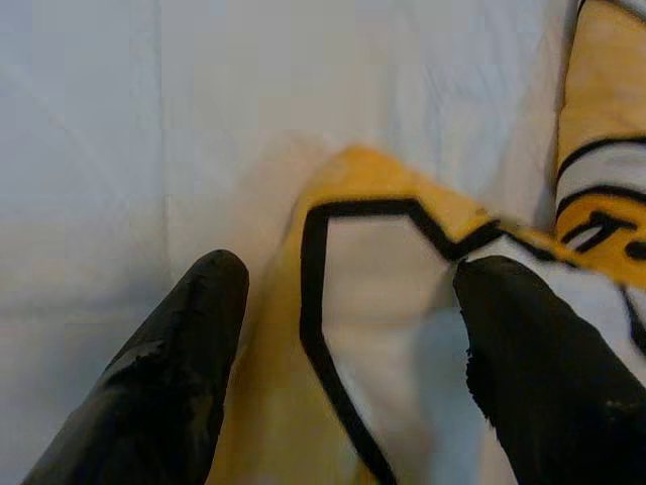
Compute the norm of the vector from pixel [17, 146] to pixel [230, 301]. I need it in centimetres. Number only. 6.0
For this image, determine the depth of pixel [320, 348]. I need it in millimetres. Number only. 101
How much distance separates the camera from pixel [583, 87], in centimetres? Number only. 19.0
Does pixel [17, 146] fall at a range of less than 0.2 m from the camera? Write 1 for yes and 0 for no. 1
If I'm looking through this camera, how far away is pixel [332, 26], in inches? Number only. 5.6
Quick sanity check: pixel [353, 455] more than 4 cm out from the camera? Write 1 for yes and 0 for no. 1
